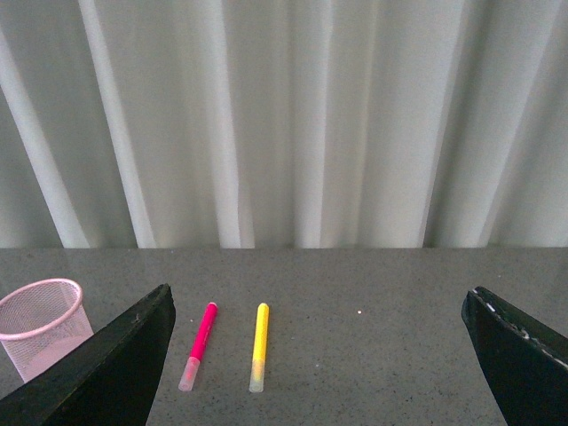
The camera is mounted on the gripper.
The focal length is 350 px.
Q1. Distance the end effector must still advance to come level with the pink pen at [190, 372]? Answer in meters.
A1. 0.188 m

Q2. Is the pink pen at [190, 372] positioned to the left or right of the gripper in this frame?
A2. left

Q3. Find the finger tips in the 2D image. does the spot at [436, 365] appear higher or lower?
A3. lower

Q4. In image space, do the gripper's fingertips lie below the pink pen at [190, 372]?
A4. no

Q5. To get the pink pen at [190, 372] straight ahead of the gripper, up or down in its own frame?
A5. down

